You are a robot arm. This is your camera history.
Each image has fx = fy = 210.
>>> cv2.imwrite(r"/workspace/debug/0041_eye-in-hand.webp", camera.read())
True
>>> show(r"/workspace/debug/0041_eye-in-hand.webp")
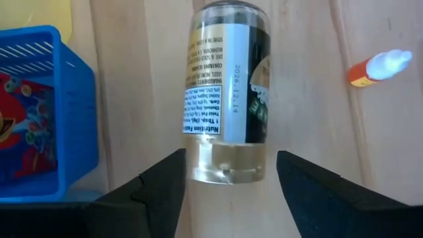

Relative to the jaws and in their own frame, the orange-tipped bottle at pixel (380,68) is 10.3 centimeters right, 4.0 centimeters up and 5.1 centimeters forward.
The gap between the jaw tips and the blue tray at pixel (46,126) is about 16.4 centimeters.
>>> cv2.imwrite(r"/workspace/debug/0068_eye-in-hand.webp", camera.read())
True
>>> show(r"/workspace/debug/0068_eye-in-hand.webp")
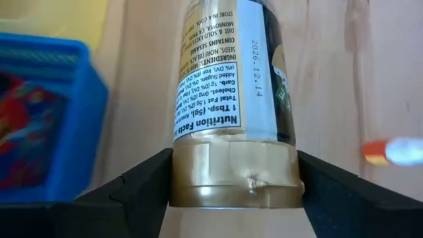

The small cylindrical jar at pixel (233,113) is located 3.4 centimeters from the end effector's fingertips.
